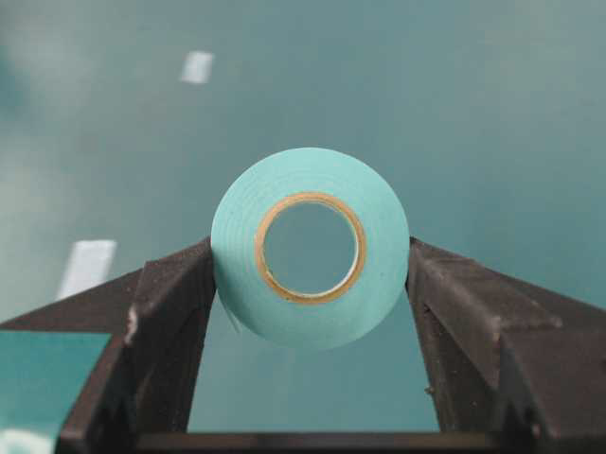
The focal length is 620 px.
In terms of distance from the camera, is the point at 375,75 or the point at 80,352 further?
the point at 375,75

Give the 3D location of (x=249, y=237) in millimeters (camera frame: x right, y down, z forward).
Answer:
(-12, 0, 151)

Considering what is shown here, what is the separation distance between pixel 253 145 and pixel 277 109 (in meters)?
0.024

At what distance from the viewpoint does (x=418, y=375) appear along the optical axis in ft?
0.956

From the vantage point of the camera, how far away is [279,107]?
1.075 feet

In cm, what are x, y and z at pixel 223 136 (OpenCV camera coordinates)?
(-4.0, -5.2, 32.3)

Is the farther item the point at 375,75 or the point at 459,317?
the point at 375,75

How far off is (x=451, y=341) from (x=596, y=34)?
283mm

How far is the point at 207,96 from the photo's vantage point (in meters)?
0.329

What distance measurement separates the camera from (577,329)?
91mm

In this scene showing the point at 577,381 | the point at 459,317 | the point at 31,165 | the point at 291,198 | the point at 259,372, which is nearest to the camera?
the point at 577,381

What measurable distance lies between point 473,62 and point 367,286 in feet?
0.744

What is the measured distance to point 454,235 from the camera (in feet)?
1.016

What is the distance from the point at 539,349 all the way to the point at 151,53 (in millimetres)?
298

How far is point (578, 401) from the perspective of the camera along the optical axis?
0.078 meters

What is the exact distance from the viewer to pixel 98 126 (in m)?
0.324

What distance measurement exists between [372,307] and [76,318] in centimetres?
7.7

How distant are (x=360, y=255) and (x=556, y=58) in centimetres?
24.5

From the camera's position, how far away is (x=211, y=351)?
294mm

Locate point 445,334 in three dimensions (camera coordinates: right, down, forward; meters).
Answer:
(0.031, 0.021, 0.129)

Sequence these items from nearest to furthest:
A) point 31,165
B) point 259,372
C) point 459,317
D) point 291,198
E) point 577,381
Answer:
point 577,381 → point 459,317 → point 291,198 → point 259,372 → point 31,165

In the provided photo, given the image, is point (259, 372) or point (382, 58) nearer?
point (259, 372)

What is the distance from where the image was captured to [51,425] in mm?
78
